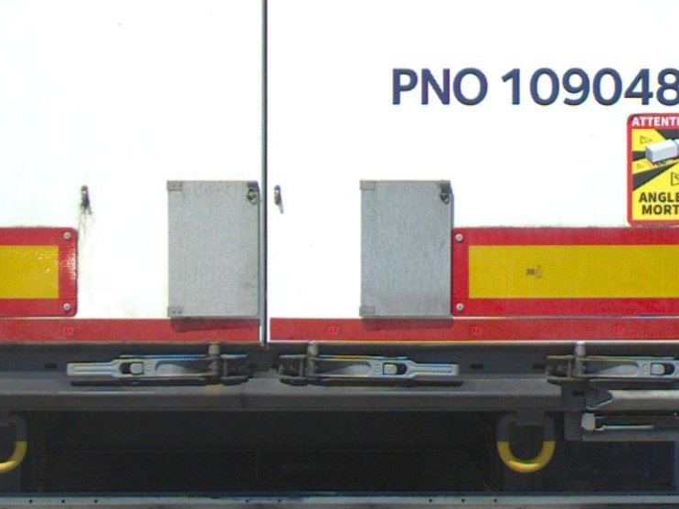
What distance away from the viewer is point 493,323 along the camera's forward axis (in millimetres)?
6965

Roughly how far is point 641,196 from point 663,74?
0.29m

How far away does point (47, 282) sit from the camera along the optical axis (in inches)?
273

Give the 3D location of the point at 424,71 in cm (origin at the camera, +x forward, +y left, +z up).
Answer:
(714, -19, 41)

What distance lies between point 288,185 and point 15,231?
65 centimetres

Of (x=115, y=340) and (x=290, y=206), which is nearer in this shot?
(x=115, y=340)

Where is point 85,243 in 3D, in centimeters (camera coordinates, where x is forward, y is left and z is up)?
(737, 60, 3)

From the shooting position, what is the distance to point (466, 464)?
9.30m

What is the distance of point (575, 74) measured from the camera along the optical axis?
7417mm

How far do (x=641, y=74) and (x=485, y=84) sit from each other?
38 cm

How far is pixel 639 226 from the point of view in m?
7.28

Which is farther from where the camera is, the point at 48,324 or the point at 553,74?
the point at 553,74

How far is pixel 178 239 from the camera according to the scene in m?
7.36

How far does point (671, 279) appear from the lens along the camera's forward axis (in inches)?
275

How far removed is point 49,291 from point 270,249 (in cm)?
55

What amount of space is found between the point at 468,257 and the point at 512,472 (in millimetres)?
1911

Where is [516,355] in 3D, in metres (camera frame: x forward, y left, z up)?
(6.96, -0.39, -0.22)

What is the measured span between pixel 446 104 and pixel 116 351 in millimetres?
950

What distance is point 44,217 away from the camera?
737cm

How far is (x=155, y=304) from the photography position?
7372mm
